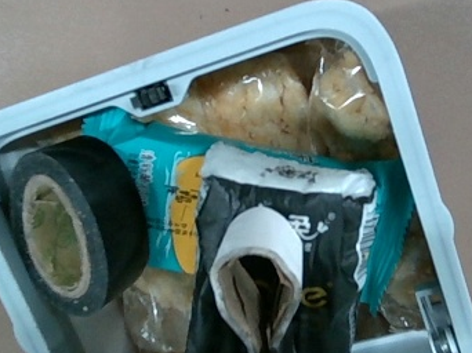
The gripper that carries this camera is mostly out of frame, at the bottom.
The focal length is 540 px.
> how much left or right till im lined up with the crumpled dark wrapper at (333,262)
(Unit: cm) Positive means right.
+1.9
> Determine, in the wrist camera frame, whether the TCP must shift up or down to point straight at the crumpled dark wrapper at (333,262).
up
